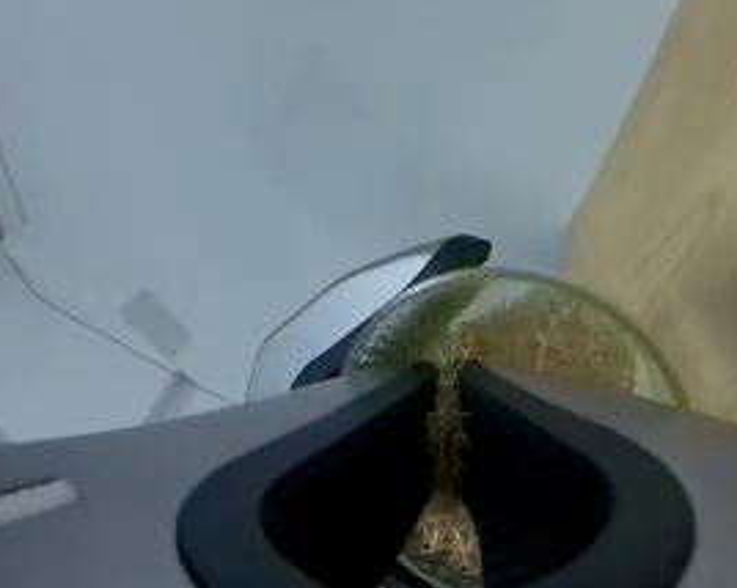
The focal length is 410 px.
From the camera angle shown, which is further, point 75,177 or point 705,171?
point 75,177

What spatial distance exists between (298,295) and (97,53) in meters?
0.629

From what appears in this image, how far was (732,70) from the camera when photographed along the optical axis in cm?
23.7

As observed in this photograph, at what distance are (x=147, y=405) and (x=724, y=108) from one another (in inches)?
51.00

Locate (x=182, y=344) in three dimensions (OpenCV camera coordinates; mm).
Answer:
(-518, 158, 1189)

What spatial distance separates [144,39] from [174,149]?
0.695ft

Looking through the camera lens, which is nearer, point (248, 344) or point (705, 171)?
point (705, 171)

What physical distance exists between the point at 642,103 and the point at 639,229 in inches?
6.78

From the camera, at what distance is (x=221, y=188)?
77.1 cm

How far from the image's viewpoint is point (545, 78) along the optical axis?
451 millimetres

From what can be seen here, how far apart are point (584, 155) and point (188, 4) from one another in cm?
65.1

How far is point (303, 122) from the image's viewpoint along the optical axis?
0.611 m

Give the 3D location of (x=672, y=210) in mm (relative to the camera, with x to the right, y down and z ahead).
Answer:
(296, -66, 335)

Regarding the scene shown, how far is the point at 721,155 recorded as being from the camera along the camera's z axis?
0.258 metres

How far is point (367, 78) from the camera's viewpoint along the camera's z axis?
528 mm

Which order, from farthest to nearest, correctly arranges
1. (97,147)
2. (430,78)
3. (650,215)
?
(97,147) > (430,78) > (650,215)

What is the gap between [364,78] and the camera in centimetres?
52.9

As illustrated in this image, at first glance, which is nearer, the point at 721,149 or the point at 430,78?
the point at 721,149

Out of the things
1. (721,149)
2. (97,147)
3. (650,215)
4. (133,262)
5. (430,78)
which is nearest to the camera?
(721,149)

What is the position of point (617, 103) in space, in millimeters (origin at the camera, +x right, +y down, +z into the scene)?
(332, -241, 444)

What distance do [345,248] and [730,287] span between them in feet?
2.059

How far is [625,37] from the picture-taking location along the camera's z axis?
1.239ft

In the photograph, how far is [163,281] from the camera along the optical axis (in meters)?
1.078
